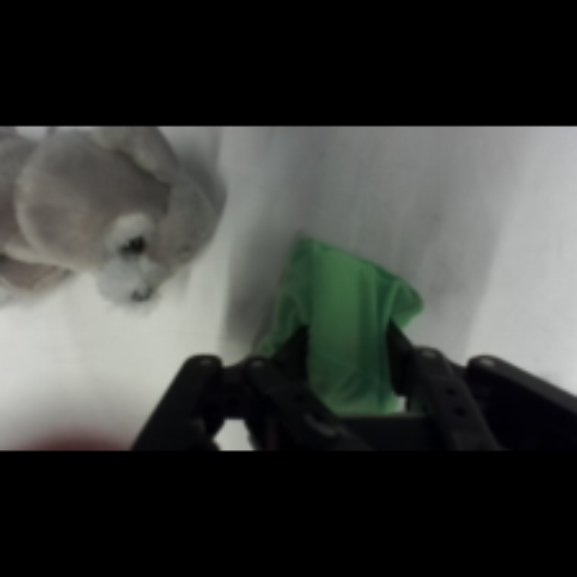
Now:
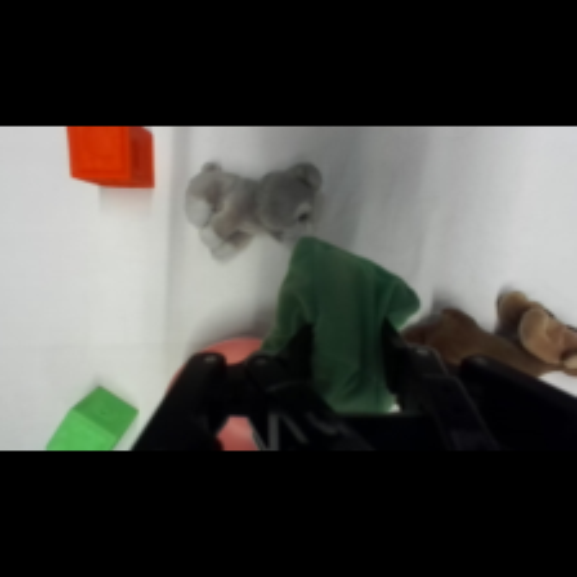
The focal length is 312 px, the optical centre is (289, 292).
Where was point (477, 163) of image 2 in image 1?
[529, 156]
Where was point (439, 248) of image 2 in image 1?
[439, 311]
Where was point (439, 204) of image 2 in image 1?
[447, 230]
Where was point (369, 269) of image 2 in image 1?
moved
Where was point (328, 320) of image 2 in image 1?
moved
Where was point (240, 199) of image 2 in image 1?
out of view
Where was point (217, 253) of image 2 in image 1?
out of view
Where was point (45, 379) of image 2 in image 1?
out of view
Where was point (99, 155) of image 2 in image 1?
out of view
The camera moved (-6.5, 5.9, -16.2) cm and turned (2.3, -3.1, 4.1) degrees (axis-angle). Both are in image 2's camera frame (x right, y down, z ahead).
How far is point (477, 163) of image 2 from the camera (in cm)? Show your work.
Same point in image 1: (529, 156)
Lens distortion: small
With the camera's turn undone = (529, 156) rotated by (-2.3, 3.1, -4.1) degrees = (542, 147)
Parallax in x = 542 - 477 = 65 px
Pixels from centre = 542 - 289 = 253 px
Depth = (focal length * move right - pixels from centre * move ahead) / parallax = (312 * (-6.5) - 253 * (-16.2)) / 65 = (-2028 - (-4098.6)) / 65 = 2070.6 / 65 = 31.9 cm
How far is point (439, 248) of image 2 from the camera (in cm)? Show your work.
Same point in image 1: (439, 311)
Lens distortion: small
With the camera's turn undone = (439, 311) rotated by (-2.3, 3.1, -4.1) degrees = (462, 313)
Parallax in y = 313 - 248 = 65 px
Pixels from centre = 313 - 292 = 21 px
Depth = (focal length * move down - pixels from centre * move ahead) / parallax = (312 * 5.9 - 21 * (-16.2)) / 65 = (1840.8 - (-340.2)) / 65 = 2181 / 65 = 33.6 cm
